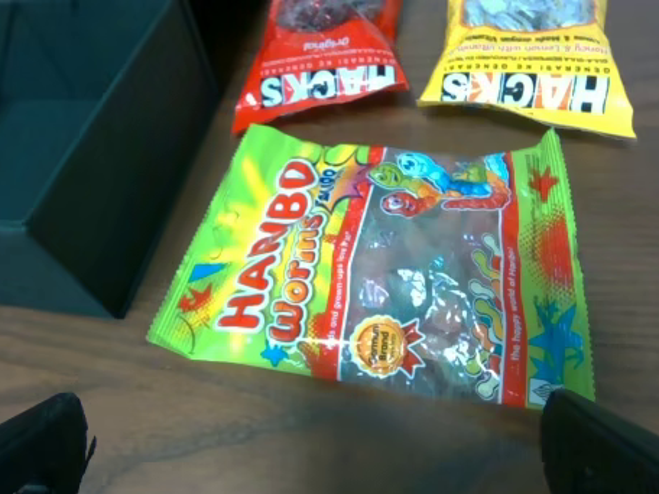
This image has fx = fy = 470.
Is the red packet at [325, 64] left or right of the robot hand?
right
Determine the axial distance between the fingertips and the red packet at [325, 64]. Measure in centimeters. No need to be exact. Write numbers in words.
twenty-five centimetres
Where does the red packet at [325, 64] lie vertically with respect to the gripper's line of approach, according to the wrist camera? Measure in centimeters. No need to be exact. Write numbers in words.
up by six centimetres
